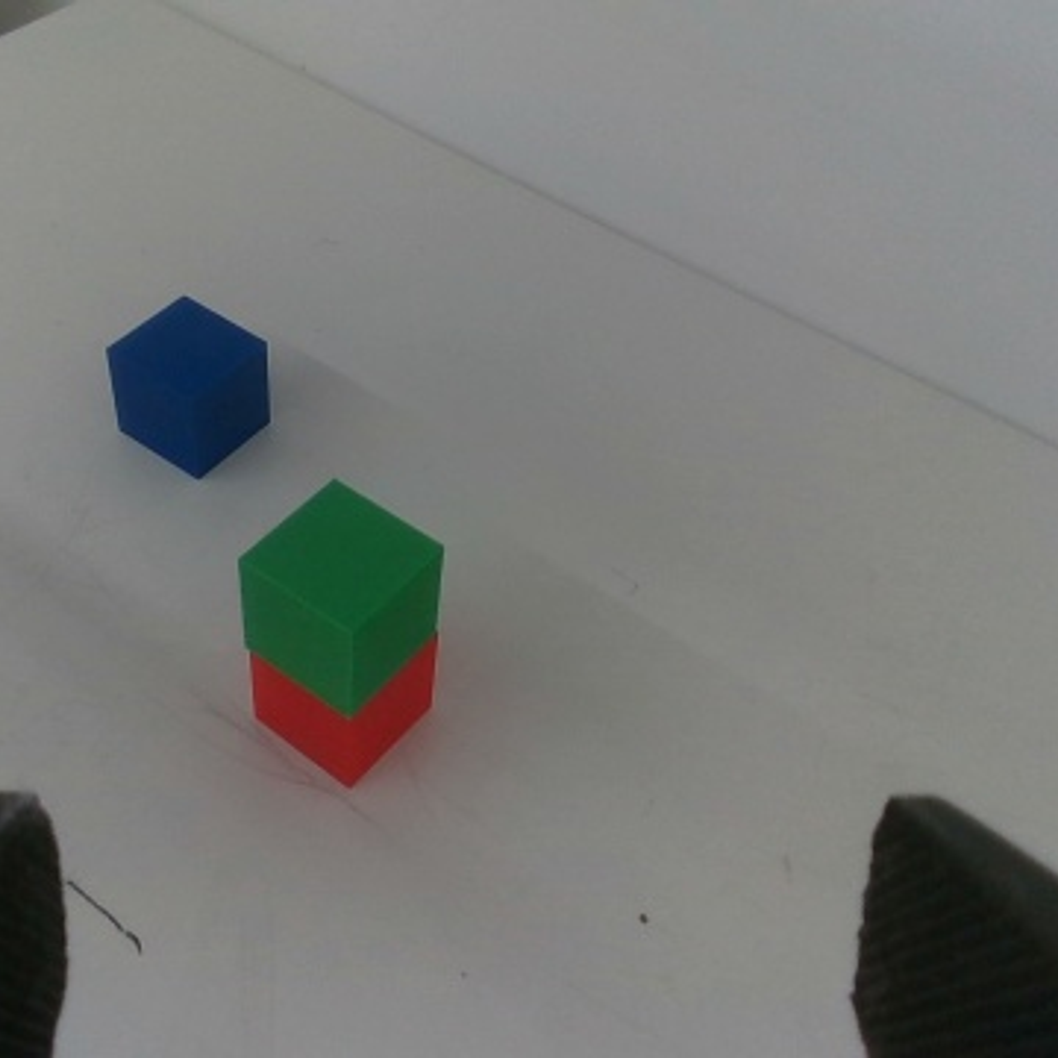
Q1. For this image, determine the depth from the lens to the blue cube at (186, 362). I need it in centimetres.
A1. 58.0

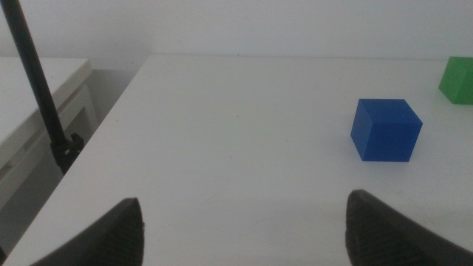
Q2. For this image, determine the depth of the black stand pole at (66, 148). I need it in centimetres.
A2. 46.2

